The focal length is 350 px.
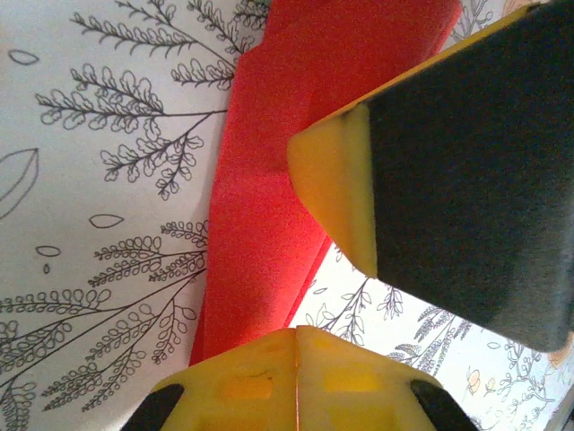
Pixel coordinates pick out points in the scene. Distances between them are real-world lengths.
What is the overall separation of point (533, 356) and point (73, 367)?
0.25 meters

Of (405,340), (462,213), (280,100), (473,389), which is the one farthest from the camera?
(473,389)

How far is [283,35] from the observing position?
0.322 feet

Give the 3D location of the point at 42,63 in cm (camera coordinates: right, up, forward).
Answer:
(-5.2, 3.2, 7.2)

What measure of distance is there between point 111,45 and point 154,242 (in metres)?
0.05

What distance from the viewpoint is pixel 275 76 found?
0.10 meters

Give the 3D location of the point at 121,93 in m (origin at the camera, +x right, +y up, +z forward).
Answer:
(-0.039, 0.028, 0.081)

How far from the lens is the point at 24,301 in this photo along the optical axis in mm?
76

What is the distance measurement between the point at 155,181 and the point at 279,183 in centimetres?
3.3

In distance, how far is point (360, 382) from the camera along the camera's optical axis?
70 mm

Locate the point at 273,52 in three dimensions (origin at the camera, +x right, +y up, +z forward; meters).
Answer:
(-0.005, 0.046, 0.097)

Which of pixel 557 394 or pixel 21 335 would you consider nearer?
pixel 21 335

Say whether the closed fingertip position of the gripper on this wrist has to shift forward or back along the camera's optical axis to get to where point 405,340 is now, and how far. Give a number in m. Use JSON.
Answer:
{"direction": "forward", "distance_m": 0.054}

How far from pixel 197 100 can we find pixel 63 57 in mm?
30

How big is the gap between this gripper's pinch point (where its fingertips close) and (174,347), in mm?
33

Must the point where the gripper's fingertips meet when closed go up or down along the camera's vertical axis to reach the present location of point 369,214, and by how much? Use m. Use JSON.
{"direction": "up", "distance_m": 0.035}

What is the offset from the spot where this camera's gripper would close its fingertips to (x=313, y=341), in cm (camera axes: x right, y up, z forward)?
(0.4, 0.5, -1.3)

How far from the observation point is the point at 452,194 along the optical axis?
0.06 metres

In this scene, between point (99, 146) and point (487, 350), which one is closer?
point (99, 146)

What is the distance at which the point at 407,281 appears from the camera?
0.223 ft

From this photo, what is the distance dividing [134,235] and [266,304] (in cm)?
4.3

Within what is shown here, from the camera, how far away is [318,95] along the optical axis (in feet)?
0.34

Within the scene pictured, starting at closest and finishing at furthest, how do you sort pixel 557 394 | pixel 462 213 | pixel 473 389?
pixel 462 213 → pixel 473 389 → pixel 557 394

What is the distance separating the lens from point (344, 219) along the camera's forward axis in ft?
0.24

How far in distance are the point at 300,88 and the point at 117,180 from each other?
2.19 inches

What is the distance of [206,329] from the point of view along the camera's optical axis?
0.321ft

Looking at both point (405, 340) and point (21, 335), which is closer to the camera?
point (21, 335)
